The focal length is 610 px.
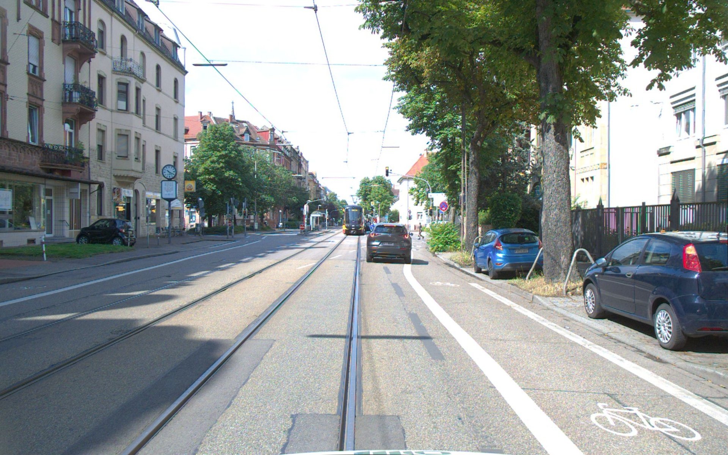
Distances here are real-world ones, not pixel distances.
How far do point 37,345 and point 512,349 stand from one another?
5895 millimetres

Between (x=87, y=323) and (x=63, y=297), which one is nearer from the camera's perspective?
(x=87, y=323)

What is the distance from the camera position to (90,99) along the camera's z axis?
121 feet

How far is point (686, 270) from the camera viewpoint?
799 cm

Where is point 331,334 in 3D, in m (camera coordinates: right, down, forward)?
(-0.53, 1.45, 8.40)

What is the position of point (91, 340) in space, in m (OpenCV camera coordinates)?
(-3.61, 1.44, 7.93)

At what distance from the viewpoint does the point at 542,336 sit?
8.93 m

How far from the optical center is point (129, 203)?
4527 centimetres

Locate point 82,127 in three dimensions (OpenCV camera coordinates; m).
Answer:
(-17.72, -5.67, 37.80)

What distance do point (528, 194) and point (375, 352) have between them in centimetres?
3651

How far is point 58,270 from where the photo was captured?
19952mm

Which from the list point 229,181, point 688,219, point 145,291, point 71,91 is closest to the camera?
point 145,291

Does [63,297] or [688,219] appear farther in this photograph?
[688,219]

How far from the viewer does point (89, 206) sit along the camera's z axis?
38.7 meters

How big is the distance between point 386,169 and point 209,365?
50.4 metres

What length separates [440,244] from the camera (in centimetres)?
3513

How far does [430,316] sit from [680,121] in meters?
24.1

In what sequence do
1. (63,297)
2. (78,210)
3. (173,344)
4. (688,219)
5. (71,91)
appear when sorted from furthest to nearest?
(78,210) → (71,91) → (688,219) → (63,297) → (173,344)

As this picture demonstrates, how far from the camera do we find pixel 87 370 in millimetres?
6287

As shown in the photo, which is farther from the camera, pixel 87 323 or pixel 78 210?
pixel 78 210

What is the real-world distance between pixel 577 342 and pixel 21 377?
22.2ft

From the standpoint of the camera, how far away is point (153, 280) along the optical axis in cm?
1652

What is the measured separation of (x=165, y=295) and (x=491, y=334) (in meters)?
7.40
